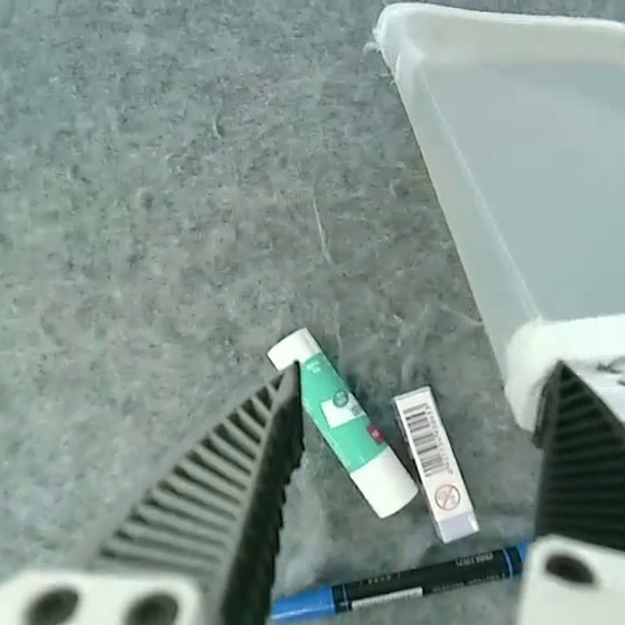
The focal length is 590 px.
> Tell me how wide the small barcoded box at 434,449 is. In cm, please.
About 1.6 centimetres.
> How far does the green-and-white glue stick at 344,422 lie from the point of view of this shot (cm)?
About 23.7 centimetres.
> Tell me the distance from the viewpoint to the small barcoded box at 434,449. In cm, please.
About 24.1 centimetres.
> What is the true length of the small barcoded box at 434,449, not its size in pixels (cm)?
About 6.1 centimetres.
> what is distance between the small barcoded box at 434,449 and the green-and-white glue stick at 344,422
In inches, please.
About 1.5 inches.
